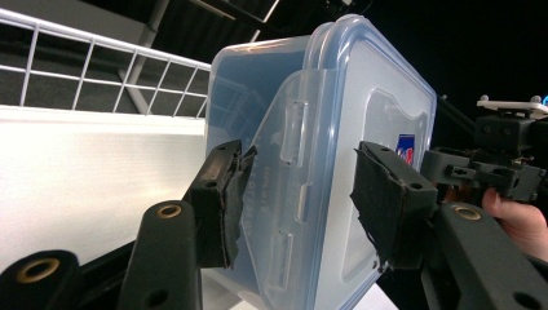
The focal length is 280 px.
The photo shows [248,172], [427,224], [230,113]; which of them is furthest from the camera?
[230,113]

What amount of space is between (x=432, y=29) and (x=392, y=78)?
119.7cm

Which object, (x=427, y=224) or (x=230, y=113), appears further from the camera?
(x=230, y=113)

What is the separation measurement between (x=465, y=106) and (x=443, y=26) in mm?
331

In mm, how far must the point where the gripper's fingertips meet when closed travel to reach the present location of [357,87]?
43

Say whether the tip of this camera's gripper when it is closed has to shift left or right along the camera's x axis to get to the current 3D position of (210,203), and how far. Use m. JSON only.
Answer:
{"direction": "left", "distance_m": 0.027}

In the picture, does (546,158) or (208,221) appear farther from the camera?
(546,158)

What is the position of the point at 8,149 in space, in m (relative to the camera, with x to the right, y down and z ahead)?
(-0.138, -0.003, 0.145)

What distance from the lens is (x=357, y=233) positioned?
0.519 feet

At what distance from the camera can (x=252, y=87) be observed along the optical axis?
4.87 inches

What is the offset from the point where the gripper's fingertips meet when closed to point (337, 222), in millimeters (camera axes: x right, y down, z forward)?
(17, 21, 3)

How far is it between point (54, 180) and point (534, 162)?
1.240 ft

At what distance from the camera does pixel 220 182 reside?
3.02 inches

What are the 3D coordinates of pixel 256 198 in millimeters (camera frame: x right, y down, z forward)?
(-8, 19, 121)

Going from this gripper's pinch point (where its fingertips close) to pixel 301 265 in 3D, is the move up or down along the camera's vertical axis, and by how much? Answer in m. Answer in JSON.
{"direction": "down", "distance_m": 0.033}

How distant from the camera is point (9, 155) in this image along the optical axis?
0.475 ft

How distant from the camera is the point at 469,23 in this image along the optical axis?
1.07m

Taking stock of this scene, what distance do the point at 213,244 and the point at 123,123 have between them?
0.15 metres

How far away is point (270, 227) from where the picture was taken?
0.380 feet

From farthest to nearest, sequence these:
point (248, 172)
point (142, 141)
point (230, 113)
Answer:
point (142, 141) > point (230, 113) > point (248, 172)

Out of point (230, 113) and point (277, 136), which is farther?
point (230, 113)

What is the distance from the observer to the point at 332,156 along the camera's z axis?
9.8 centimetres

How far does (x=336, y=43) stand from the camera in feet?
0.31

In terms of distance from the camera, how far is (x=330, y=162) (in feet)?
0.32

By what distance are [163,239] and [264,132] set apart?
2.43 inches

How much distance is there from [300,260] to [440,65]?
49.76 inches

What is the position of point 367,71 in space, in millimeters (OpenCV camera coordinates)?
(42, -38, 127)
